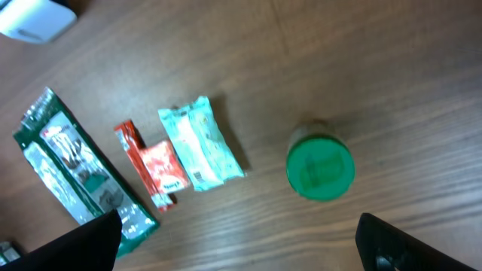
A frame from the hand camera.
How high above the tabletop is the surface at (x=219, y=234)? 0.0 cm.
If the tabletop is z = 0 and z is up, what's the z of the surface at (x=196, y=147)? 3.0 cm.
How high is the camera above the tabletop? 31.6 cm.
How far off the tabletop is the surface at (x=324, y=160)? 8.3 cm.
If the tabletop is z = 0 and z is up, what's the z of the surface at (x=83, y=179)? 1.5 cm.
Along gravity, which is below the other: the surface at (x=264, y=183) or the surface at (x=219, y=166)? The surface at (x=264, y=183).
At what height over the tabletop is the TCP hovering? 23.7 cm.
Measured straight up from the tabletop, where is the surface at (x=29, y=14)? 5.2 cm.
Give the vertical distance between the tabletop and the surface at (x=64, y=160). 1.6 cm.
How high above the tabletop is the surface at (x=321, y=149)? 8.3 cm.
